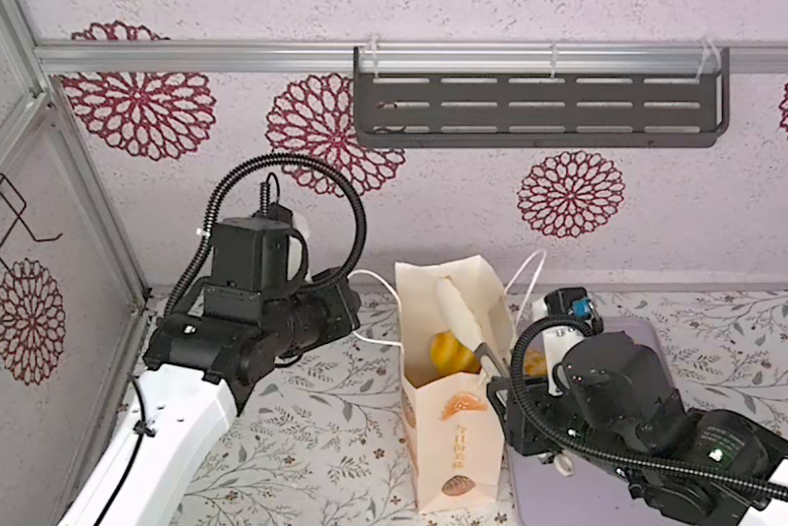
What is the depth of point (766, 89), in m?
1.01
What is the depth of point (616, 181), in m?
1.13
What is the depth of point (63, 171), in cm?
105.3
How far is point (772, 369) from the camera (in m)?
1.14
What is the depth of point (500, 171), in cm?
111.3
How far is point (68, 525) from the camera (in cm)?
45.7
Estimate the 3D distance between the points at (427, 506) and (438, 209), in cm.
48.3
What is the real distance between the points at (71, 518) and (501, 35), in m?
0.78
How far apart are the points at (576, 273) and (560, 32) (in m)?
0.43
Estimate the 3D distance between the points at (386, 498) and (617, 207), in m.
0.59
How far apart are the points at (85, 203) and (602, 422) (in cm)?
92.5
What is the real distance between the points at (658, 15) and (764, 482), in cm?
68.7
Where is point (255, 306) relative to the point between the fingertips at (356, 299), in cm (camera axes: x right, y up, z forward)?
-5.7, -2.3, -21.2
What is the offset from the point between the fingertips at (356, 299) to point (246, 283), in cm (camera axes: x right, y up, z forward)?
-6.3, -0.4, -21.7
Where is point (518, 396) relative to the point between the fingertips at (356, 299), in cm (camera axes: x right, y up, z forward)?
16.4, -9.9, -17.6
